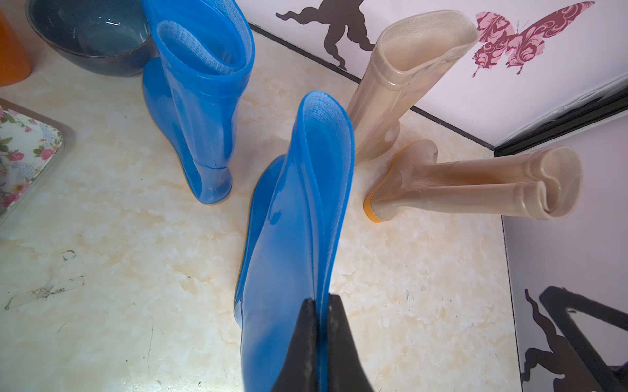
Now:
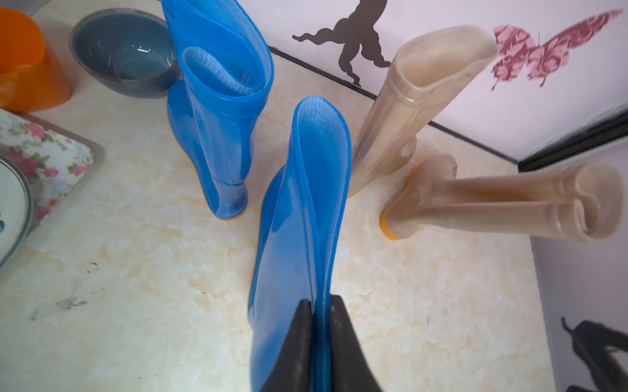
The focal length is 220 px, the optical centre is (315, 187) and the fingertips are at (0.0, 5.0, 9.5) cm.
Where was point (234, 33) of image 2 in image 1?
[212, 8]
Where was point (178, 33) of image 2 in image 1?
[151, 6]
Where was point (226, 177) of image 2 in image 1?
[209, 161]
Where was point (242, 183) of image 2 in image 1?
[226, 166]
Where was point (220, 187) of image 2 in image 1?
[202, 170]
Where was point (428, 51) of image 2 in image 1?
[411, 35]
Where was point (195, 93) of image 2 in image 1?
[172, 72]
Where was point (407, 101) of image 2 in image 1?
[389, 85]
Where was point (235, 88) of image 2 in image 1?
[215, 66]
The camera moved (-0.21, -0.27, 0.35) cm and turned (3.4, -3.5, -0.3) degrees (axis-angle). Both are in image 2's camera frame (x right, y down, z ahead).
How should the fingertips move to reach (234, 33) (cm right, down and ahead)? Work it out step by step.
Match in image 1: (212, 8)
Lens distortion: small
Without the rotation = (212, 8) rotated by (-3.4, 3.5, 0.3) degrees = (233, 32)
Disparity in x = 233 - 234 = -1 px, too small to triangulate
Depth by eye ~ 14.6 cm
Right of the camera ~ -5.4 cm
Down from the camera ~ -9.6 cm
Offset = (right, down, depth) - fingertips = (-5.4, -9.6, 14.6) - (0.0, 5.0, 9.5) = (-5.4, -14.6, 5.1) cm
Between the fingers? no
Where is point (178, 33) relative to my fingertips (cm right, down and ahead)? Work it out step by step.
Match in image 1: (151, 6)
Lens distortion: small
Without the rotation = (151, 6) rotated by (-3.4, 3.5, 0.3) degrees = (178, 33)
Disparity in x = 178 - 178 = 0 px, too small to triangulate
Depth by eye ~ 15.0 cm
Right of the camera ~ -9.4 cm
Down from the camera ~ -9.9 cm
Offset = (right, down, depth) - fingertips = (-9.4, -9.9, 15.0) - (0.0, 5.0, 9.5) = (-9.4, -14.9, 5.5) cm
Between the fingers? no
